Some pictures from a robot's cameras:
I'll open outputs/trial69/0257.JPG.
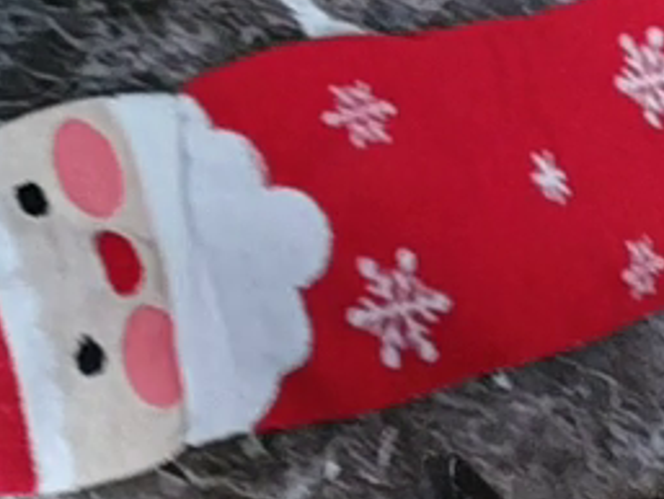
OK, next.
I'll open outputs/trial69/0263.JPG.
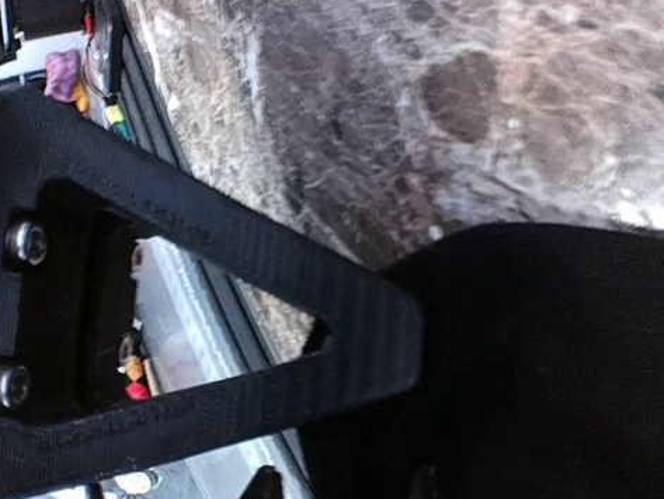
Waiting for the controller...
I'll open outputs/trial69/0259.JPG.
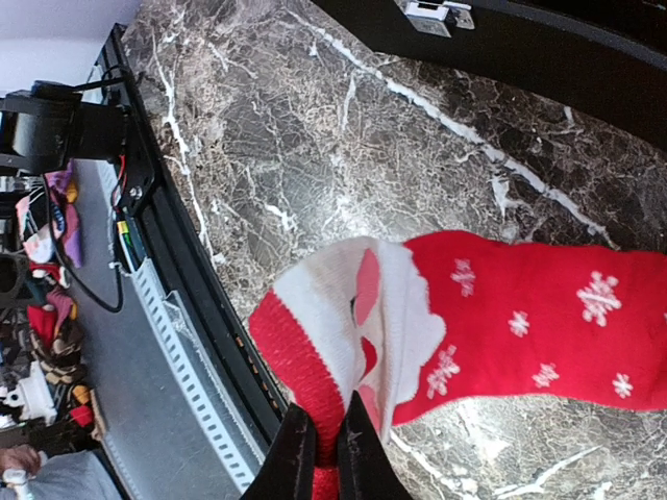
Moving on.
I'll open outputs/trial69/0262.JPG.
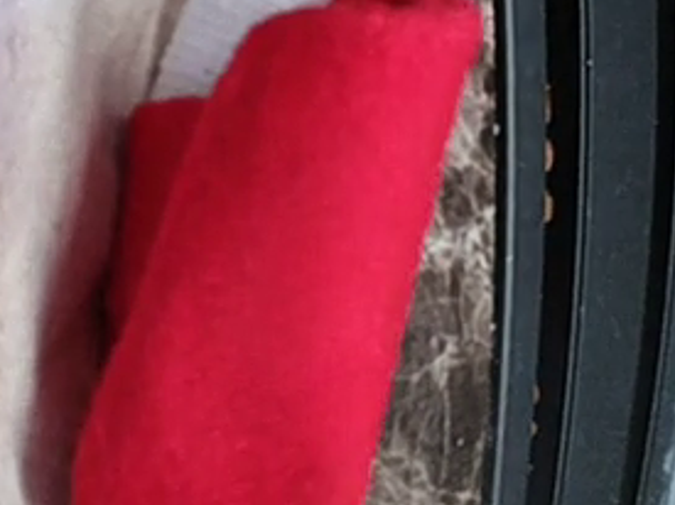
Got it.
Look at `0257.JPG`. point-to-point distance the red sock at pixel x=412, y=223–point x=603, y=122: 2.3 inches
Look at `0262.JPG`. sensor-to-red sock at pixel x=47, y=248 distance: 2.7 inches
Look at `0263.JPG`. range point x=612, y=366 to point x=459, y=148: 1.7 inches
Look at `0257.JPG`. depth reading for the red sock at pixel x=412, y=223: 7.4 inches
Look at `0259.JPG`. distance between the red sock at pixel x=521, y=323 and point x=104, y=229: 17.7 inches
